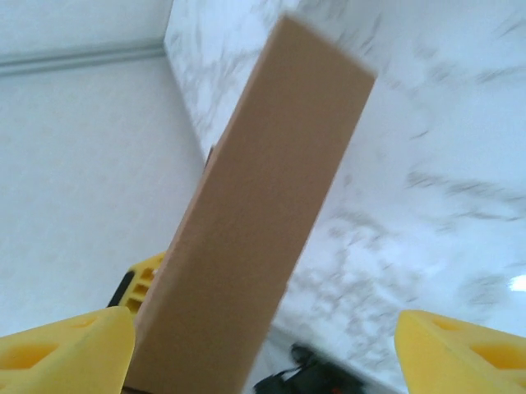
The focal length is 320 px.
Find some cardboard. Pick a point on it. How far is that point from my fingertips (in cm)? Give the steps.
Where the fingertips would meet: at (264, 324), depth ≈ 9.3 cm
Cardboard: at (203, 320), depth ≈ 13.4 cm
Forward = object depth - fingertip depth = 13.4 - 9.3 = 4.1 cm
Right of the fingertips ≈ -2.5 cm
Down from the fingertips ≈ 1.4 cm
Distance = √(forward² + right² + down²) = √(4.1² + (-2.5)² + 1.4²) = 5.0 cm
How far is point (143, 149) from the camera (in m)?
0.78
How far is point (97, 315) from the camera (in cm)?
8.4
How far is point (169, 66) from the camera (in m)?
0.84
